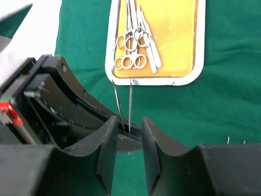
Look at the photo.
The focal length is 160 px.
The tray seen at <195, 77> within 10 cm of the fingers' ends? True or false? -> False.
